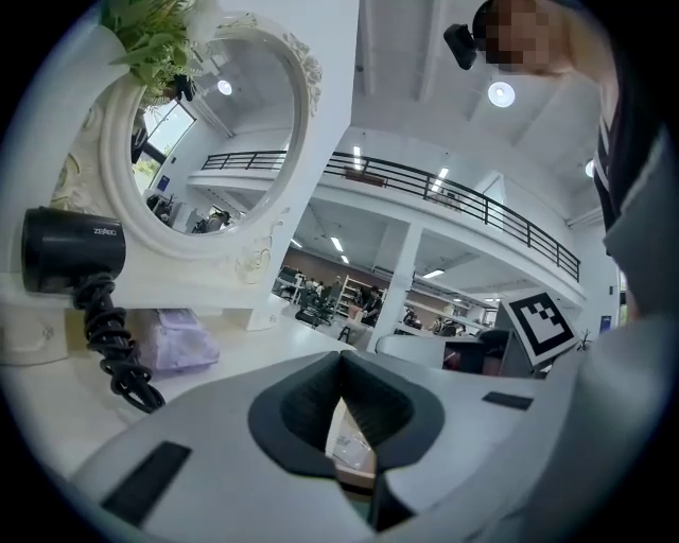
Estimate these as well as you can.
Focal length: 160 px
i need the depth for the spot at pixel column 230, row 322
Use a full sentence.
From where the picture was taken, the spot at pixel column 230, row 322 is about 0.38 m away.
how far away is the spot at pixel column 371, row 333 from the camera in this shot
Use a full sentence.
The range from the camera to the spot at pixel column 371, row 333 is 2.37 m.
distance from camera to the spot at pixel column 415, row 213? Use a full sentence.
The spot at pixel column 415, row 213 is at a depth of 2.40 m.
The spot at pixel column 421, row 149 from the spot at pixel column 437, row 192, distance? Use a full sentence.
Measured point to point, the spot at pixel column 421, row 149 and the spot at pixel column 437, row 192 are 1.64 m apart.
Please give distance of the spot at pixel column 371, row 333 from the spot at pixel column 415, row 213. Use a full sentence.
The distance separating the spot at pixel column 371, row 333 and the spot at pixel column 415, row 213 is roughly 2.06 m.
